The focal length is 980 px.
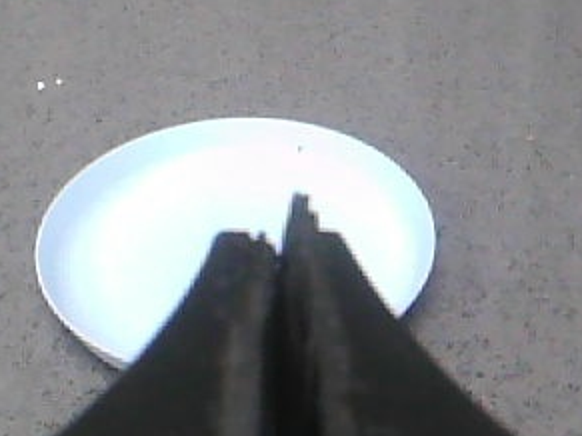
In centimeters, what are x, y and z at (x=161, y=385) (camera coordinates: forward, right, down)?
(8.4, -1.1, 1.4)

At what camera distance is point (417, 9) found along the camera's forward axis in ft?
2.239

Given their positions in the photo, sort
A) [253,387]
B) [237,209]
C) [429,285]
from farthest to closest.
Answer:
[237,209] > [429,285] > [253,387]

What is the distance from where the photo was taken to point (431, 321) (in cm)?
44.3

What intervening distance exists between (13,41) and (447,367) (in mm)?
388

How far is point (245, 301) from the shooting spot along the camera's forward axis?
0.331 feet

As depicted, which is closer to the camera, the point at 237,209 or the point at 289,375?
the point at 289,375

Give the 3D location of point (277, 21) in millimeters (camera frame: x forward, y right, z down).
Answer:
(672, -10, -137)

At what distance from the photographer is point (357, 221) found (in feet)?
1.616

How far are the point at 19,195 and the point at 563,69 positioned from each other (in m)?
0.337

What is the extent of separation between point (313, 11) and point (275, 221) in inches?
9.36

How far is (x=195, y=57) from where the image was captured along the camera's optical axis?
2.078ft

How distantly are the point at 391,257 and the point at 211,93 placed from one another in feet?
0.617

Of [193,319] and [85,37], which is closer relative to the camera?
[193,319]

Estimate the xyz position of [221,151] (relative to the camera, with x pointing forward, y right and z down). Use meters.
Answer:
(0.532, -0.038, -0.036)

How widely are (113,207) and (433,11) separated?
11.70 inches

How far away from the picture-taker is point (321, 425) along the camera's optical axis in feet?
0.277

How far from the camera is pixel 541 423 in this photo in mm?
399

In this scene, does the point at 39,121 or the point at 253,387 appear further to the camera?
the point at 39,121

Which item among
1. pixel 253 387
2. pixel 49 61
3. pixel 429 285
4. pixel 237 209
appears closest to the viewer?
pixel 253 387

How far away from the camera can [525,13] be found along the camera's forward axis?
67.4 cm

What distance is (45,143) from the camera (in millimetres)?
557

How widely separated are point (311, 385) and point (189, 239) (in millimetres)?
398
